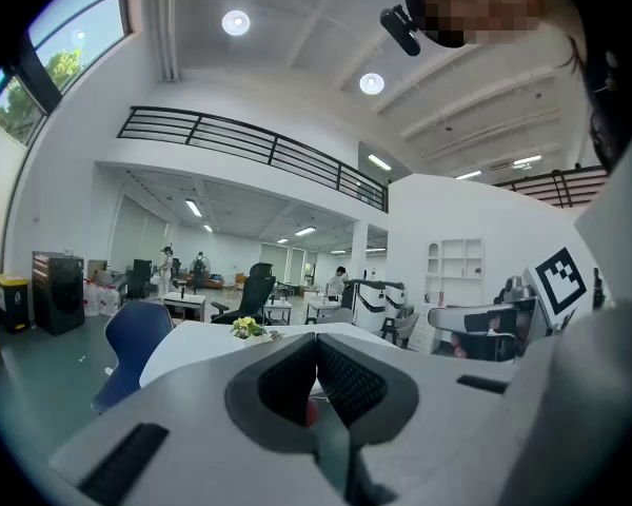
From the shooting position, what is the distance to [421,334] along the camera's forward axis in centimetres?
208.6

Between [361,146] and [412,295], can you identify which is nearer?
[412,295]

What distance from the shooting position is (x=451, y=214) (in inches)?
92.50

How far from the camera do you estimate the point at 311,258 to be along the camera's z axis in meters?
5.499

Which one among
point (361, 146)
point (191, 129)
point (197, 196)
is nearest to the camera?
point (191, 129)

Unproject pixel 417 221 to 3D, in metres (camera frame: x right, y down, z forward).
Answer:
(2.121, -0.657, 2.986)

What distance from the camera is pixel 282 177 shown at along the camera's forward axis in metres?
2.510

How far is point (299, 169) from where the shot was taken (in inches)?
115.23

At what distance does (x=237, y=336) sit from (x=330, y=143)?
4.089m

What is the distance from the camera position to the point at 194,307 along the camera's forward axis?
1823 mm

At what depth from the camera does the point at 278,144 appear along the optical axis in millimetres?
2637

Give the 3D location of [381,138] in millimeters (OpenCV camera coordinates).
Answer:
(1993, -3454, 4035)

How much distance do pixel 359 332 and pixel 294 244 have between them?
483.5 centimetres

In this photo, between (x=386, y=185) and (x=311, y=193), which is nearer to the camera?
(x=311, y=193)

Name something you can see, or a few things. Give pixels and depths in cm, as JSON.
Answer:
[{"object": "table", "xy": [194, 343], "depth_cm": 53.7}]

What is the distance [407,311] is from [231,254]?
18.539ft

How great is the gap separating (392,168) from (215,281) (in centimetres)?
737.1

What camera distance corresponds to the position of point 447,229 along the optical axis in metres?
2.390
